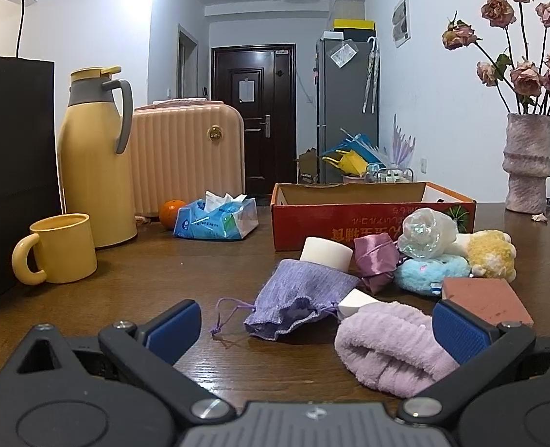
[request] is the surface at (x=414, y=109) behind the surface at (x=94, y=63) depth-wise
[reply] no
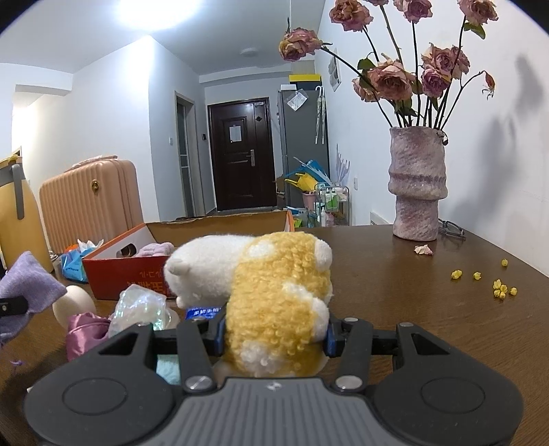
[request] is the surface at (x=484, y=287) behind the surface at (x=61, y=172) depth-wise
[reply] no
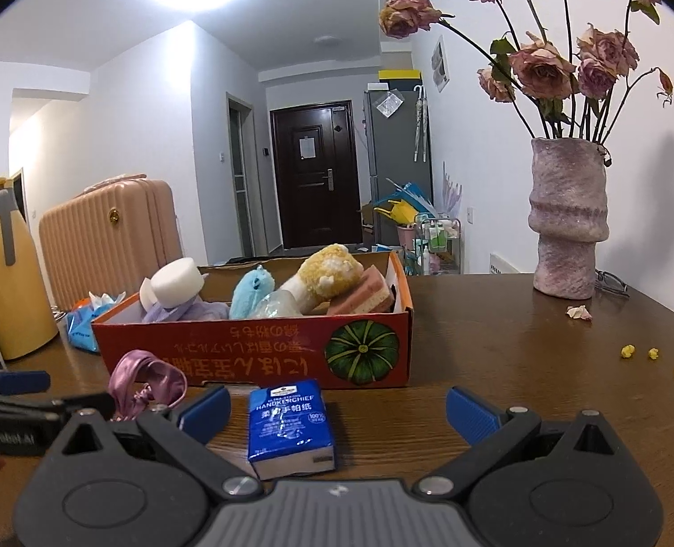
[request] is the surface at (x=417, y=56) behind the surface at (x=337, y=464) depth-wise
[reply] yes
